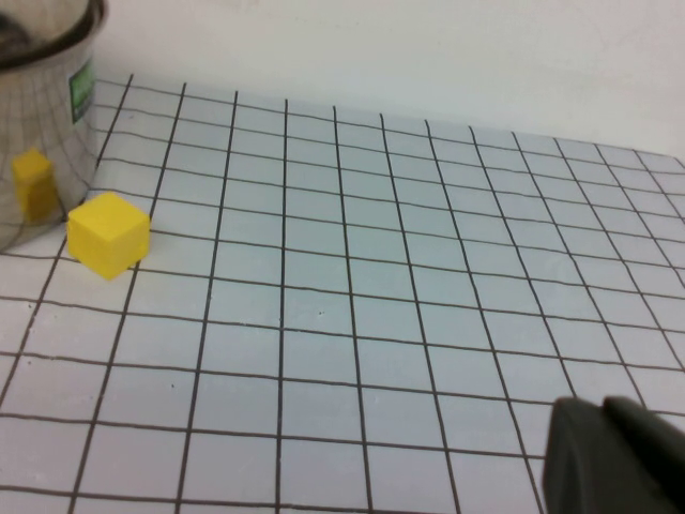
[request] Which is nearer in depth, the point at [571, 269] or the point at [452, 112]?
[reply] point at [571, 269]
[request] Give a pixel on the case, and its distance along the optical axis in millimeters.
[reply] not in this picture
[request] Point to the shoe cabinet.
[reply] shoe cabinet not found
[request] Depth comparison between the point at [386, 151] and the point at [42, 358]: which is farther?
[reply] point at [386, 151]
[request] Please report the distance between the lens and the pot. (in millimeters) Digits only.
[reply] 384
